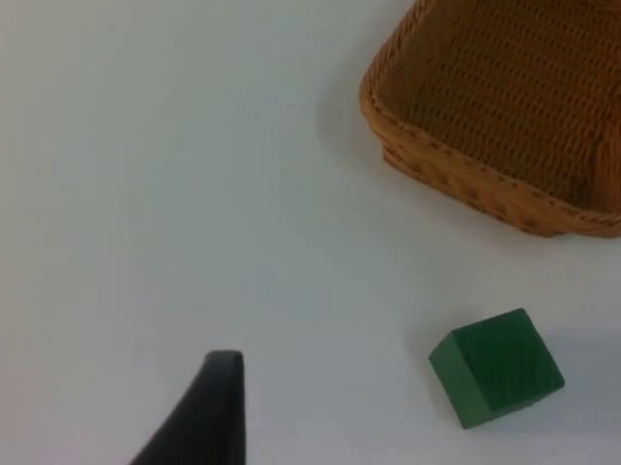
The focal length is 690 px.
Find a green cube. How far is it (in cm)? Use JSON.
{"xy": [497, 367], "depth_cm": 38.5}
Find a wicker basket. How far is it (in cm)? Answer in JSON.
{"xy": [407, 126], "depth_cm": 44.4}
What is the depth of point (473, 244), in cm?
48.0
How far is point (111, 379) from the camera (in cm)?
41.8
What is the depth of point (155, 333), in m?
0.434
